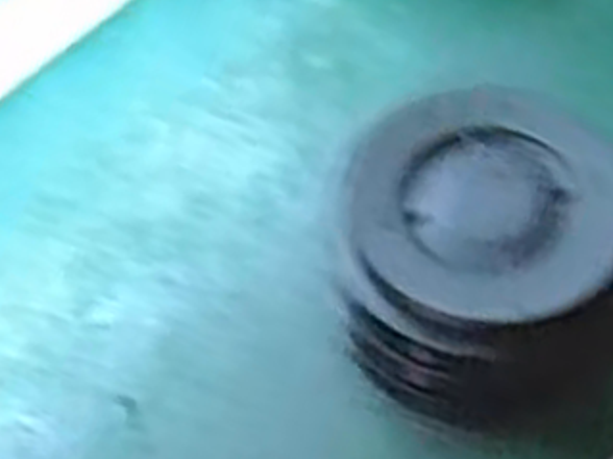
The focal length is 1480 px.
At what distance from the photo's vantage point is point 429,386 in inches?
23.45

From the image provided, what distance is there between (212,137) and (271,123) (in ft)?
0.09

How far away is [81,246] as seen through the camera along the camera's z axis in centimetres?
64.3

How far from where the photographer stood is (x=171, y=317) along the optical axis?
0.62m

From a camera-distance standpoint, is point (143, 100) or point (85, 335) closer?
point (85, 335)

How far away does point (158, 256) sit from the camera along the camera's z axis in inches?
25.23

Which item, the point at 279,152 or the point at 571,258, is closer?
the point at 571,258

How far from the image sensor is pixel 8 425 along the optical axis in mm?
604

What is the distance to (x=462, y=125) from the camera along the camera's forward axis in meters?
0.58

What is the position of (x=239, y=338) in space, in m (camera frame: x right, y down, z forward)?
(-0.028, 0.045, 0.617)

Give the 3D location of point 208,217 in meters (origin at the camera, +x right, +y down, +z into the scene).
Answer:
(-0.043, -0.005, 0.651)

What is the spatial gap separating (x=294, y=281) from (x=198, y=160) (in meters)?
0.08

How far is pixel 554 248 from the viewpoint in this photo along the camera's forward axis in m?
0.55

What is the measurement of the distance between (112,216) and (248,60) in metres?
0.10

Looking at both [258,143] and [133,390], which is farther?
[258,143]

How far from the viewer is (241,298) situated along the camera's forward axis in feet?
2.06

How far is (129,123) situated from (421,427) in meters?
0.20

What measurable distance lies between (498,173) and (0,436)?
224 mm

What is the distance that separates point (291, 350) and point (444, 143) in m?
0.11

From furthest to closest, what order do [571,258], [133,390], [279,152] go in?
[279,152] > [133,390] > [571,258]

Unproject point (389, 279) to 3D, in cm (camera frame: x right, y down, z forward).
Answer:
(3.1, 1.9, 55.6)

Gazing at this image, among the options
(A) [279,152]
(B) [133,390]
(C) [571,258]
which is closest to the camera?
(C) [571,258]

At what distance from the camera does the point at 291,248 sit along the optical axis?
2.103 feet
